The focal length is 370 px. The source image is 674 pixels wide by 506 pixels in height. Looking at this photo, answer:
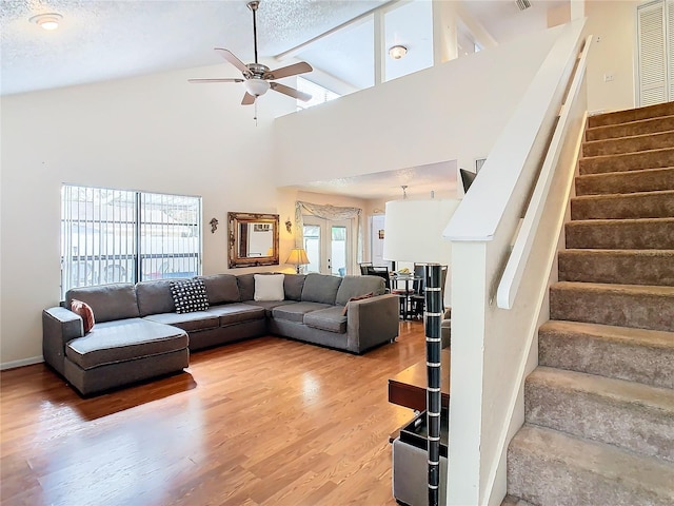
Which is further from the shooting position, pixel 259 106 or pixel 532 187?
pixel 259 106

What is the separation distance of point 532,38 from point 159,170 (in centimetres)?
500

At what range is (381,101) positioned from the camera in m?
5.29

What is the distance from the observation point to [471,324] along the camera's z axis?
3.72ft

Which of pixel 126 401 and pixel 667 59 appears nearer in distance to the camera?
pixel 126 401

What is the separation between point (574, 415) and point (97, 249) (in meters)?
5.23

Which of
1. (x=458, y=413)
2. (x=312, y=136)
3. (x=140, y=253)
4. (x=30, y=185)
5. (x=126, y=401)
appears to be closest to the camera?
(x=458, y=413)

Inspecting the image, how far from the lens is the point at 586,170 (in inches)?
109

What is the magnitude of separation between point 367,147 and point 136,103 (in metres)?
3.25

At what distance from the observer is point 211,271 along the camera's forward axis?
19.5 feet

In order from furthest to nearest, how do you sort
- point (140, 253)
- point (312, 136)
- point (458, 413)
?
point (312, 136), point (140, 253), point (458, 413)

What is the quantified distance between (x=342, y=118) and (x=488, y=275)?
5.15m

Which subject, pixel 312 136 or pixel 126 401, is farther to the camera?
pixel 312 136

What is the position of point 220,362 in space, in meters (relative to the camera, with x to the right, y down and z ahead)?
(-1.33, 1.25, 4.19)

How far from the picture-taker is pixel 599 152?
292 centimetres

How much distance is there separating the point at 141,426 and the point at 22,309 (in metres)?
2.59

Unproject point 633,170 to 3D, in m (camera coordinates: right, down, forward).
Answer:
(2.12, -0.59, 2.63)

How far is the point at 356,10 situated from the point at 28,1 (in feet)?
13.8

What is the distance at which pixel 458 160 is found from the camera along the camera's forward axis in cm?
463

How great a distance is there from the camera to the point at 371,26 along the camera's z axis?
232 inches

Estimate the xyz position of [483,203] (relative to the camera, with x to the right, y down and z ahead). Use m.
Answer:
(0.48, -0.16, 1.21)

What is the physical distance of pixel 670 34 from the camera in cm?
461

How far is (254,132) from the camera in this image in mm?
6516
